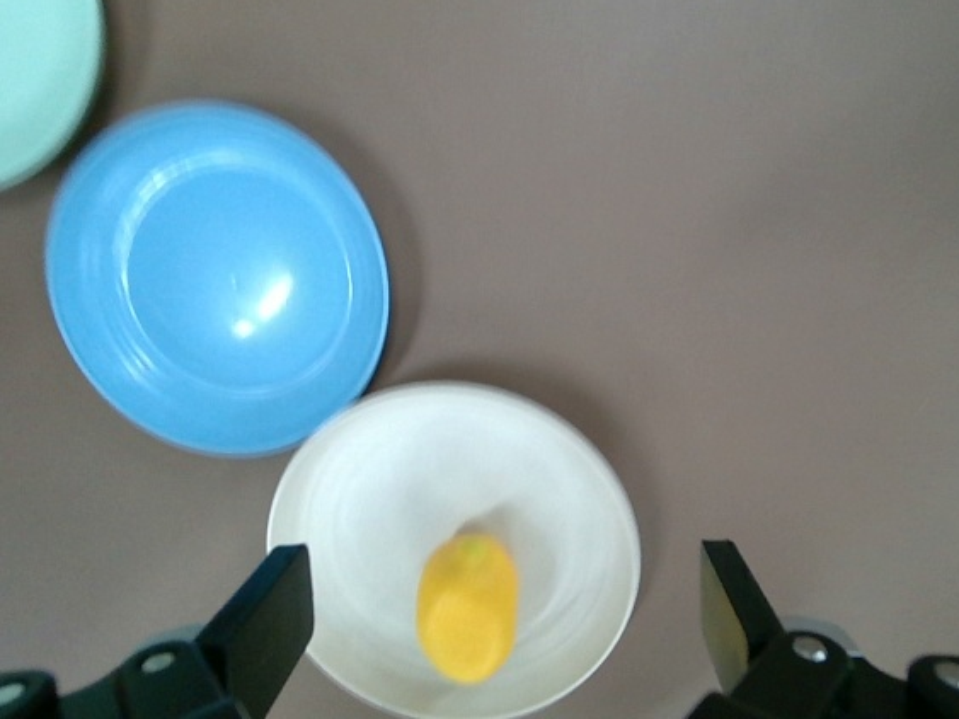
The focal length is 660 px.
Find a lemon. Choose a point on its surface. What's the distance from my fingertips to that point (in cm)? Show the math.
Where the fingertips would meet: at (506, 552), depth ≈ 16.4 cm
Lemon: at (467, 595), depth ≈ 34.7 cm
Ahead = object depth − fingertip depth = 34.7 − 16.4 = 18.3 cm
Right of the fingertips ≈ -3.2 cm
Down from the fingertips ≈ 9.0 cm
Straight-line distance = √(ahead² + right² + down²) = √(18.3² + (-3.2)² + 9.0²) = 20.6 cm
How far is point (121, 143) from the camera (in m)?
0.346
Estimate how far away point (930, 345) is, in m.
0.372
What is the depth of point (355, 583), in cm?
41.1
